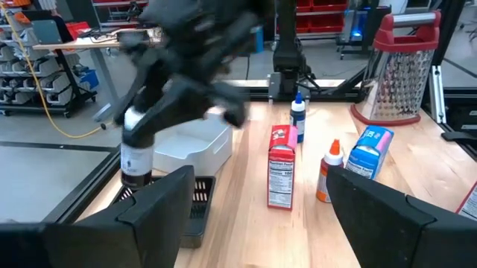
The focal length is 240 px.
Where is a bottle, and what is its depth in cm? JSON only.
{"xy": [299, 111], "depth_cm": 51.5}
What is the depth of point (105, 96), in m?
3.063
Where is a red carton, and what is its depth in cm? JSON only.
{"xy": [282, 146], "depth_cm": 34.2}
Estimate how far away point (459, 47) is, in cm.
366.4
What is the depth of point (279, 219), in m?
0.386
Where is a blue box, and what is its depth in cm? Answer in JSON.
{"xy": [370, 149], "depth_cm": 32.1}
